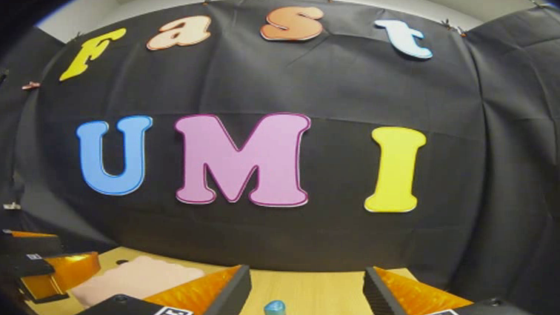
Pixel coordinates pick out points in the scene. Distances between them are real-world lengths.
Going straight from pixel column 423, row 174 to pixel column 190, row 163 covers 68.9 cm.
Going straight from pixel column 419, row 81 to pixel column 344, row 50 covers 26.4 cm.
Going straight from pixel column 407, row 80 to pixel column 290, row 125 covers 41.2 cm.
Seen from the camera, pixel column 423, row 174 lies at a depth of 60.7 cm.
